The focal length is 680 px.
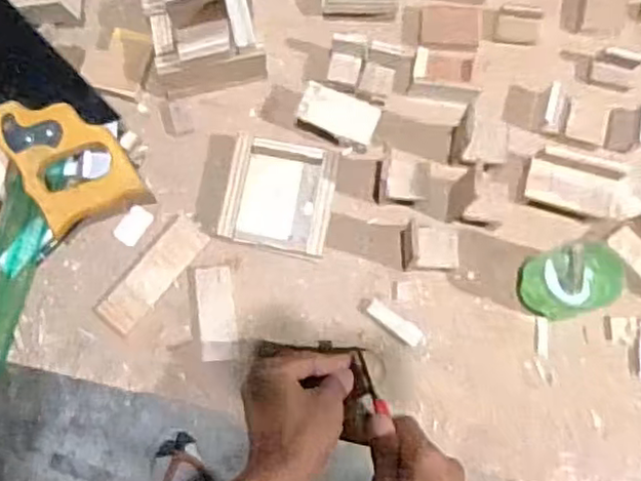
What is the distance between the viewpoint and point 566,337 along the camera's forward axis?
24.88 inches

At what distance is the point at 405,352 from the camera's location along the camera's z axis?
61.7cm

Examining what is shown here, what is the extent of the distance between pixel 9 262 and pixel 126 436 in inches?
32.28

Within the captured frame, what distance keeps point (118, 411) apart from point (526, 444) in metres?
0.935

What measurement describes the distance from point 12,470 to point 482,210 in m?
1.120

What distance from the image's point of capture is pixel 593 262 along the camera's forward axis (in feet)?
1.946

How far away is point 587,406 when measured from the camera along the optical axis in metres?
0.627

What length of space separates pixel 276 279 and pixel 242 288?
1.24 inches

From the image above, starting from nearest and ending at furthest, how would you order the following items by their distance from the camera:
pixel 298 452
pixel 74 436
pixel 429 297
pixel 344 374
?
pixel 298 452, pixel 344 374, pixel 429 297, pixel 74 436

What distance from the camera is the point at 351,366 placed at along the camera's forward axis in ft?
1.944

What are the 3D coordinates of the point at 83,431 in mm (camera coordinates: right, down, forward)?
(-473, 382, 1314)

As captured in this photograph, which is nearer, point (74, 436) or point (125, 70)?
point (125, 70)

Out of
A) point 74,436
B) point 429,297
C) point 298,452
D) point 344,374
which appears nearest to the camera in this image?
point 298,452

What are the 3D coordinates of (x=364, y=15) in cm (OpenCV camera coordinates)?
(4.0, -22.0, 67.7)

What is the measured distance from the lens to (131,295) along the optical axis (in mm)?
602

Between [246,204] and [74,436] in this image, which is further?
[74,436]

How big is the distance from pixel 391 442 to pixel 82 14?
495 millimetres

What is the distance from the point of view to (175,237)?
61.9 centimetres

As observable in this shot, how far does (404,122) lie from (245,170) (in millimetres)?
160

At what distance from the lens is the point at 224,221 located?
61.0 cm

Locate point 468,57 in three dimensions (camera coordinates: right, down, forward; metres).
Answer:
(0.134, -0.171, 0.663)

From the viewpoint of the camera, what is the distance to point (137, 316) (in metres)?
0.600
